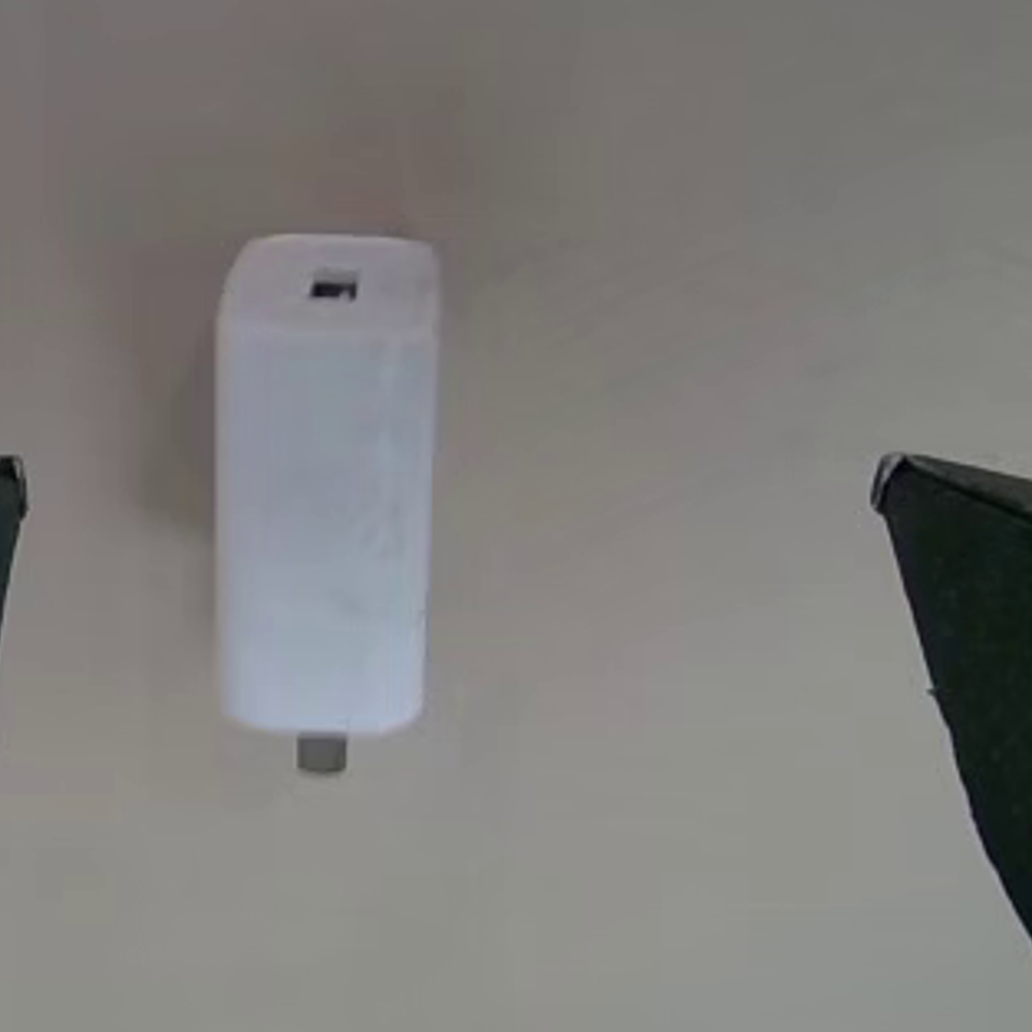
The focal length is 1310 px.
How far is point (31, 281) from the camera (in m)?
0.16
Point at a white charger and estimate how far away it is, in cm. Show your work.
Location: (331, 314)
Endpoints: (220, 499), (431, 505)
Apparent size = √((431 - 220)² + (505 - 499)²) = 211 px
Real size ≈ 2.2 cm
Depth = focal length × real size / apparent size = 1310 × 2.2 / 211 = 13.7 cm
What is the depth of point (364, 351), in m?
0.13
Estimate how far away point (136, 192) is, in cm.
15.3
